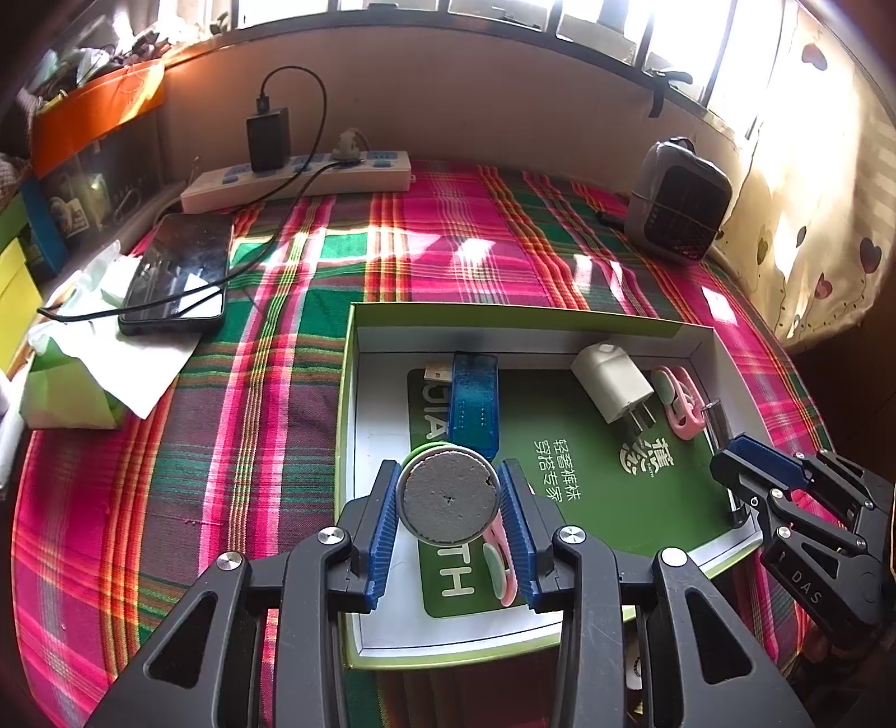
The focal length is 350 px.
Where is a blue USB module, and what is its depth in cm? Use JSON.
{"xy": [474, 404], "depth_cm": 15.3}
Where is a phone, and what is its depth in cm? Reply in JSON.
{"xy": [177, 275], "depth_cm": 17.3}
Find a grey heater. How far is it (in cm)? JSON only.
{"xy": [681, 202], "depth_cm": 26.6}
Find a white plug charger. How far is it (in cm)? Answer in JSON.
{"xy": [614, 384], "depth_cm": 16.5}
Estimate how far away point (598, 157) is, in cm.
39.6
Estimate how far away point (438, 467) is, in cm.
10.6
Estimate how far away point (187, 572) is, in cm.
10.0
